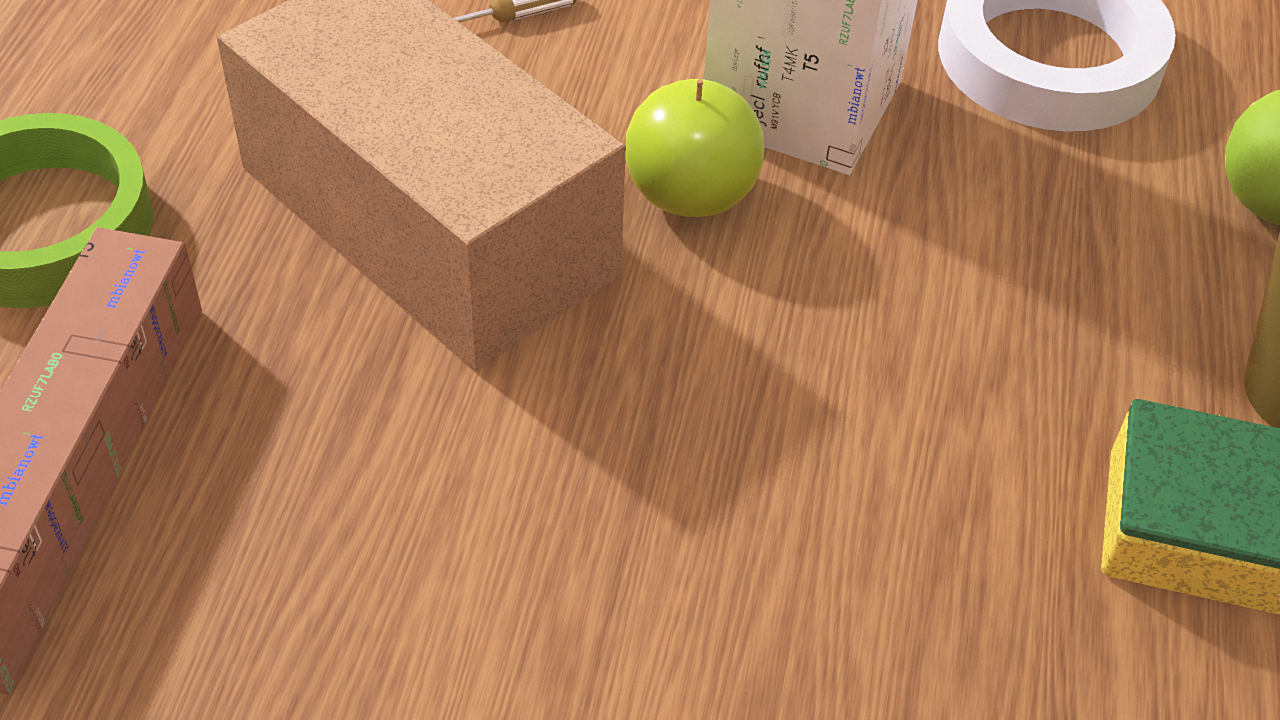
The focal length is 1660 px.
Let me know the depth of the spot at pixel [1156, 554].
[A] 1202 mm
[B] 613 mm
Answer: [B] 613 mm
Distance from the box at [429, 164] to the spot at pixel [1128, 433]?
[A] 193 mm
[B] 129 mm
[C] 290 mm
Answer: [C] 290 mm
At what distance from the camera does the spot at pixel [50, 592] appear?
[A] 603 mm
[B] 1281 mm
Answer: [A] 603 mm
